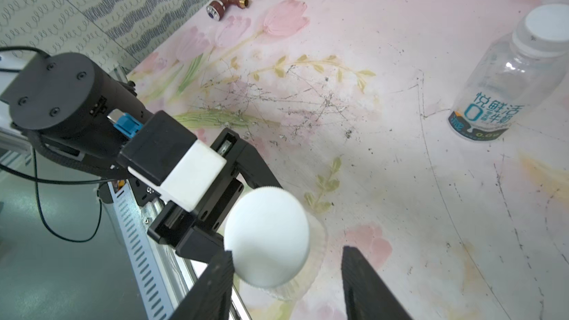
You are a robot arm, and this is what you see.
Query: If every pixel's x is replaced by image width minus x, does the white cap at (267, 236) then sit to the right or left of the shorter bottle at (508, 78)? Return JSON.
Result: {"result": "right"}
Query: If this image were projected onto a see-through screen, is the shorter bottle at (508, 78) on the left or right for viewers on the projector's side? Return JSON.
Result: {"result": "right"}
Query: Pulled directly away from the camera, would the shorter bottle at (508, 78) lead the way ahead of the white cap at (267, 236)? Return JSON.
Result: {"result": "yes"}
